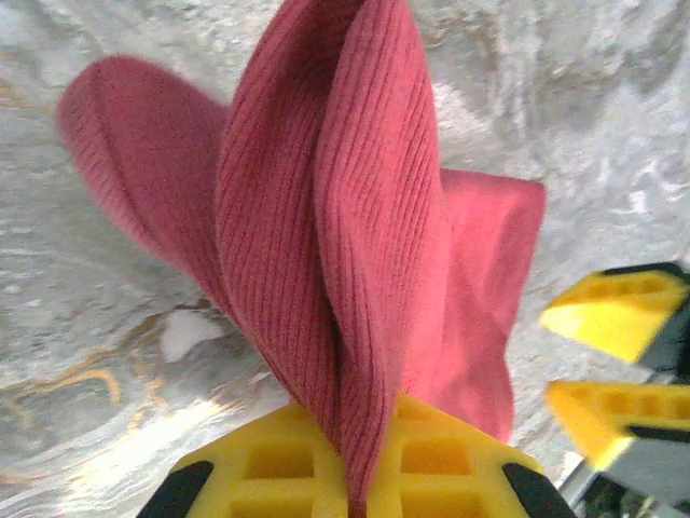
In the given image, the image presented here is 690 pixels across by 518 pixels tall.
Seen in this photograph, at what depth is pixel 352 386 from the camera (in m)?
0.065

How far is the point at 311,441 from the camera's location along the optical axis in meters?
0.071

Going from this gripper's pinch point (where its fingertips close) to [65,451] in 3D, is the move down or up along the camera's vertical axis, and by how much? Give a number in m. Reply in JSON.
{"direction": "down", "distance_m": 0.029}

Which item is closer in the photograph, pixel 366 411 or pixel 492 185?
pixel 366 411

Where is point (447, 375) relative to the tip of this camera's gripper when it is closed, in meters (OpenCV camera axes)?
(0.048, 0.023, 0.118)

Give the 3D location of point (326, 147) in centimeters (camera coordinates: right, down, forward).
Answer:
(-0.4, -1.7, 6.4)

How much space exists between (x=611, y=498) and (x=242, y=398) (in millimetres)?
420

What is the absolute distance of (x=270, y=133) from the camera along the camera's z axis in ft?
0.225

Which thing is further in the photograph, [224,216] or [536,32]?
[536,32]

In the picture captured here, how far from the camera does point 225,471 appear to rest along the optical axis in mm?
61

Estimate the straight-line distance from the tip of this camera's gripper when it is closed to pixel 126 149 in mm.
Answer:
91

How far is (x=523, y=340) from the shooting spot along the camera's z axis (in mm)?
284

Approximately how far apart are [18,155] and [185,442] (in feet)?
0.372

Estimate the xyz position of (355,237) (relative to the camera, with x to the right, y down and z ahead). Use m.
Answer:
(0.001, -0.003, 0.064)

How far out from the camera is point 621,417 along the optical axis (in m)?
0.175

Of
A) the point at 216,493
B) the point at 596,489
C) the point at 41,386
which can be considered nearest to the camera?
the point at 216,493

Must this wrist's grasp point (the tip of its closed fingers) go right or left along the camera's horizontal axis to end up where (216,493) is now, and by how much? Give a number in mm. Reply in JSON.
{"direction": "left", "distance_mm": 19}

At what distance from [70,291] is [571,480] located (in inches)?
16.36

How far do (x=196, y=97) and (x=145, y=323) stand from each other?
0.078m

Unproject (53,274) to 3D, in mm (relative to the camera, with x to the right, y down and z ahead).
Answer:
(-91, 5, 128)

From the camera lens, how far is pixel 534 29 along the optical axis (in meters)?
0.235

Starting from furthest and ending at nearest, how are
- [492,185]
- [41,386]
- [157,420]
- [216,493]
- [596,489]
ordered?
[596,489] → [492,185] → [157,420] → [41,386] → [216,493]

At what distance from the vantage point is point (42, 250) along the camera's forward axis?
126 millimetres

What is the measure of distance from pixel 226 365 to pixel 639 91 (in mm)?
349

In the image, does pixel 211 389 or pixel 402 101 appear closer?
pixel 402 101

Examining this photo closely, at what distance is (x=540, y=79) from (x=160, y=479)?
0.911 feet

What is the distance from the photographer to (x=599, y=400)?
183 millimetres
